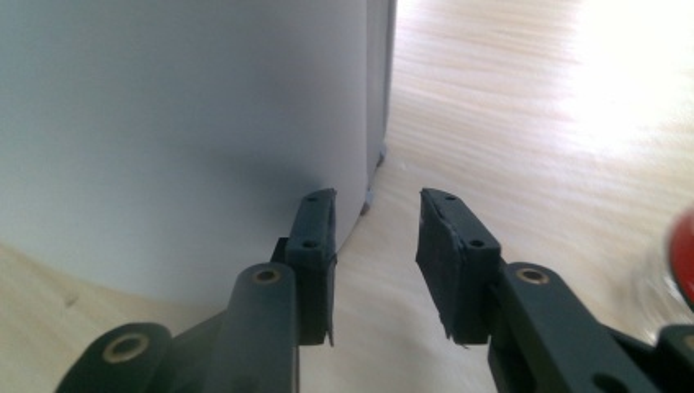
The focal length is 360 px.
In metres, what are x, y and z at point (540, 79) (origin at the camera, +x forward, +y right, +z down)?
(0.218, 0.120, -0.072)

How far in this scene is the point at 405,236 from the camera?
160 millimetres

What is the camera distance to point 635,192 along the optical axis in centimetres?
16.5

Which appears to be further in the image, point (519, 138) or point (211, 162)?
point (519, 138)

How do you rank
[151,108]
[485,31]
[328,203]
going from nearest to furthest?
[151,108]
[328,203]
[485,31]

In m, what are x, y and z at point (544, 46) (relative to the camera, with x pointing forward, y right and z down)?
(0.237, 0.133, -0.100)

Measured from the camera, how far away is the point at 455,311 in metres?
0.08

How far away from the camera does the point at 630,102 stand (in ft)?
0.66

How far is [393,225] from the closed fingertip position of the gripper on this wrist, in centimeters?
5.4

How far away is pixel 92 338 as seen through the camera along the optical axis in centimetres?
14.1

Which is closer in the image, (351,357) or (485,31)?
(351,357)

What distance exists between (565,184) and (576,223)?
0.073 feet

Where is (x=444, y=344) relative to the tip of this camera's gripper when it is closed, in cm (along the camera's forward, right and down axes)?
(2.0, 2.8, 4.9)

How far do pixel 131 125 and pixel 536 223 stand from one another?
6.21 inches

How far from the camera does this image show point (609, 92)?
8.13 inches

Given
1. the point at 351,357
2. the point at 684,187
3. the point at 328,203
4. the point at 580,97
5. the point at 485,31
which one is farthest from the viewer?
the point at 485,31

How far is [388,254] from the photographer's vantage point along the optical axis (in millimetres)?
155

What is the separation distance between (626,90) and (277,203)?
8.72 inches

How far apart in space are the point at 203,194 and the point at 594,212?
16.5cm

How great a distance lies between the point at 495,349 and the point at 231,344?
0.170 feet

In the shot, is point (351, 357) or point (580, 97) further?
point (580, 97)

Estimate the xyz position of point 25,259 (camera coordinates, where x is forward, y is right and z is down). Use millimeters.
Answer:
(165, -150, 30)

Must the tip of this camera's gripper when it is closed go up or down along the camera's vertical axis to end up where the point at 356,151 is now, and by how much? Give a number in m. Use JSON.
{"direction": "up", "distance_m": 0.021}

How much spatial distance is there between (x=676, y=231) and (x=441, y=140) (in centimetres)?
10.7

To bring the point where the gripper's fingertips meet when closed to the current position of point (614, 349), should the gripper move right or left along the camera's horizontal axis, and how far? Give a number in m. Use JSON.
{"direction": "right", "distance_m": 0.029}

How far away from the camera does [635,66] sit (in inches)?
8.66

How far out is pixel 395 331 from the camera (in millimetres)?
136
